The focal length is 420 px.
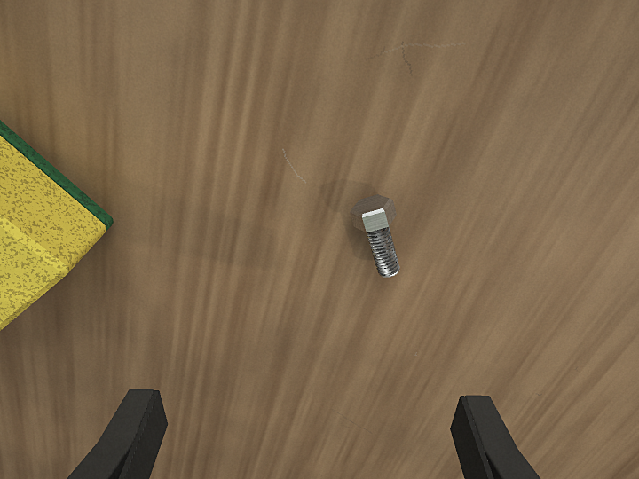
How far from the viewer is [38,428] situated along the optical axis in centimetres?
24.7

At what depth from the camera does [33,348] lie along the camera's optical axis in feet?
0.71

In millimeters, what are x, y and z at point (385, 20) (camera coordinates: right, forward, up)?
(23, 143, 75)

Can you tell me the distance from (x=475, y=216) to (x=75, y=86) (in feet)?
0.54

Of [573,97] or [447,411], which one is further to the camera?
[447,411]

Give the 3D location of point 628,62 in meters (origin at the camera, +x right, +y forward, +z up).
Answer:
(0.111, 0.150, 0.063)

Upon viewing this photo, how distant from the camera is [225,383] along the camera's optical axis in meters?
0.23

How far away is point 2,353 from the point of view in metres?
0.22

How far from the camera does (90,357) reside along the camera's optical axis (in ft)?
0.72

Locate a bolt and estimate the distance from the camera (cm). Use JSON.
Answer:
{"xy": [379, 235], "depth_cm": 17.0}

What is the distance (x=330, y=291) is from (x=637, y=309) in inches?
5.95

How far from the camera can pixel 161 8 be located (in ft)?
0.46

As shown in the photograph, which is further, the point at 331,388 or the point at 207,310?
the point at 331,388

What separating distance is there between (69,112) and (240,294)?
0.10 meters

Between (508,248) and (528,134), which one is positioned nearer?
(528,134)

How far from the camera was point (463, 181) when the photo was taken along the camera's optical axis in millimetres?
172

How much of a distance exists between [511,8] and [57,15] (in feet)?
0.50

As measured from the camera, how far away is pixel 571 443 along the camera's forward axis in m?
0.26
